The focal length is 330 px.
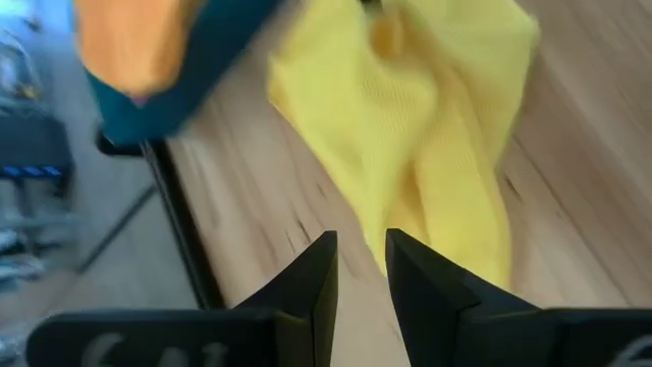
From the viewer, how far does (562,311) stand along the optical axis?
0.116 ft

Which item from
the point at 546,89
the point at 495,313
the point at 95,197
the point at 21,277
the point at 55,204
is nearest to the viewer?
the point at 495,313

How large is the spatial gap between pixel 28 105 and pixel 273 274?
12.629 feet

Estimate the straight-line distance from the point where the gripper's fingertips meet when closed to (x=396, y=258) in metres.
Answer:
0.022

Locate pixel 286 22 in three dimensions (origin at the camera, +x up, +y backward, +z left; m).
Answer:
(0.144, -0.288, 0.037)

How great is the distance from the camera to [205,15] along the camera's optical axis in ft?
0.850

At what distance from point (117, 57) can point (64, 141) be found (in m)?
3.171

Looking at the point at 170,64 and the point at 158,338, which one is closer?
the point at 158,338

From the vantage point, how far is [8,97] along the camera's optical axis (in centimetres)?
303.1

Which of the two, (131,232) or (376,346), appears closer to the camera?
(376,346)

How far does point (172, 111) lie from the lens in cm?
34.8

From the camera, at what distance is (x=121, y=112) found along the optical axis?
0.373 m

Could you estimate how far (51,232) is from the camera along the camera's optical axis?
113.14 inches

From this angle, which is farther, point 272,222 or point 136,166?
point 136,166

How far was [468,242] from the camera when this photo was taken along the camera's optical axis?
185mm

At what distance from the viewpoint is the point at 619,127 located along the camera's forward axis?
0.550 feet

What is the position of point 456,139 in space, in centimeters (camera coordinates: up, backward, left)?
(2.5, -17.4, -6.8)

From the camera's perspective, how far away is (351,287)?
26.7 centimetres

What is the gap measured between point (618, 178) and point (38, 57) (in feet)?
13.993

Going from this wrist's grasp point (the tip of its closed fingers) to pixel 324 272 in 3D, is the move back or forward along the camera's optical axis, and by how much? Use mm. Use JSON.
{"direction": "back", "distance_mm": 36}

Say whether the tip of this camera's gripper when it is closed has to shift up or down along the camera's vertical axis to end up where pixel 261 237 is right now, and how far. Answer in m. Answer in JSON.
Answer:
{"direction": "down", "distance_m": 0.030}

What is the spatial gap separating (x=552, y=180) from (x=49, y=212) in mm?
3661

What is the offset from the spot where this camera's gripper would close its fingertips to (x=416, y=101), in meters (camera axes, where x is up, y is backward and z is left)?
(0.063, -0.058, -0.034)

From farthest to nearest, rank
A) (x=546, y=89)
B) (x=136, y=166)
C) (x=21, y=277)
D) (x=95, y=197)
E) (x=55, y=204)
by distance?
(x=21, y=277) → (x=55, y=204) → (x=95, y=197) → (x=136, y=166) → (x=546, y=89)

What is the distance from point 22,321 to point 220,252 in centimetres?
471.5

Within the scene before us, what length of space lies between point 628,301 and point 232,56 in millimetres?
345

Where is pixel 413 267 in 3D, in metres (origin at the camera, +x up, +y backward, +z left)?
(-0.019, -0.078, -0.020)
